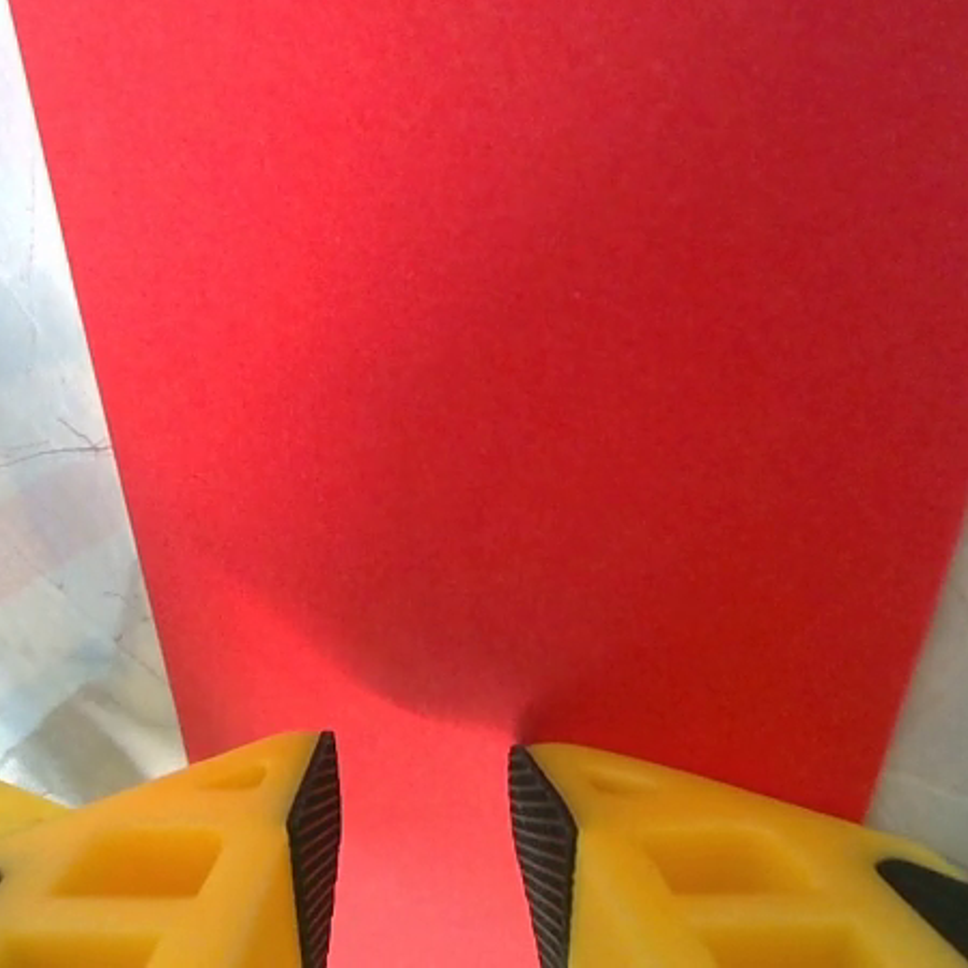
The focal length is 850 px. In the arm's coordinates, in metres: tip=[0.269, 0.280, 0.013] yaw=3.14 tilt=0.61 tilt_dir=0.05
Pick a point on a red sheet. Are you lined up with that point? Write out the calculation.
Red sheet: pixel (556, 291)
Spot straight below the gripper: (462, 740)
Gap right in the picture ≈ 0.009 m
Gap up in the picture ≈ 0.054 m
Picture right, in the arm's axes = (cos(yaw), sin(yaw)) = (cos(3.14), sin(3.14)) = (-1.000, 0.002)
Picture up, in the arm's axes = (-sin(yaw), cos(yaw)) = (-0.002, -1.000)
Move = gap right × picture right + gap up × picture up = 0.009 × (-1.000, 0.002) + 0.054 × (-0.002, -1.000) = (-0.009, -0.054) m
New position = tip + move = (0.269, 0.280) + (-0.009, -0.054) = (0.260, 0.226) m
Distance to move = √((-0.009)² + (-0.054)²) = 0.055 m
Lined up (within 0.02 m)? 0.055 ≥ 0.02, so no
